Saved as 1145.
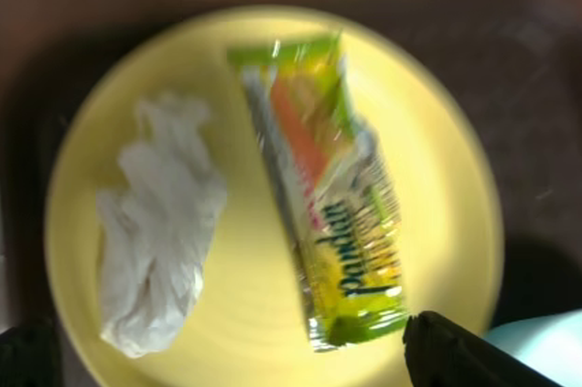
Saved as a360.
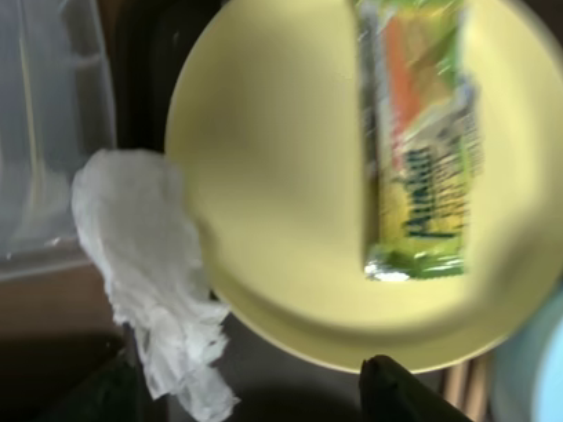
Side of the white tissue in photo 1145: left.
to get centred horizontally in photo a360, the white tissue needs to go right.
